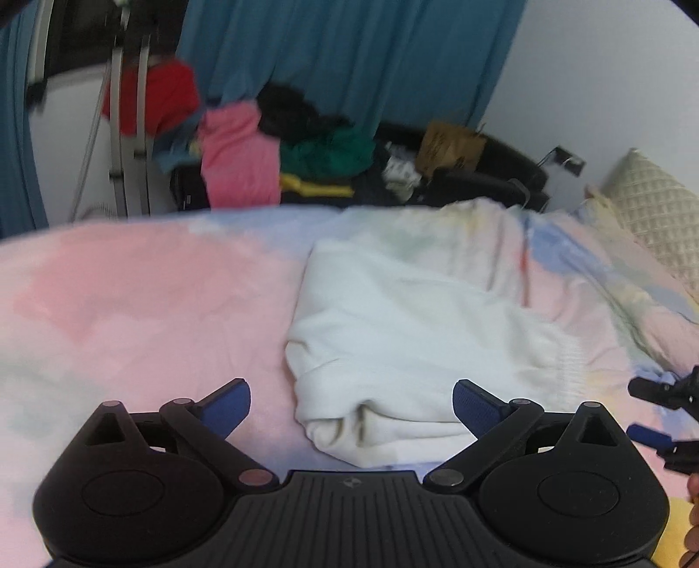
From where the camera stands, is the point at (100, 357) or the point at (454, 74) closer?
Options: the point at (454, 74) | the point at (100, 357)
the point at (100, 357)
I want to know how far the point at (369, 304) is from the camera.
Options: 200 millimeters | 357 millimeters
357 millimeters
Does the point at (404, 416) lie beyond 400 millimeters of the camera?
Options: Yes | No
No
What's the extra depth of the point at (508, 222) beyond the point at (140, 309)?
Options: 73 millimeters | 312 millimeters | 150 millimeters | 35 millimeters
312 millimeters
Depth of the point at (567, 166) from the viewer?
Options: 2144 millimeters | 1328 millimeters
1328 millimeters
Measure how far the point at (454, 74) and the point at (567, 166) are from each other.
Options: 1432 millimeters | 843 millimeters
843 millimeters
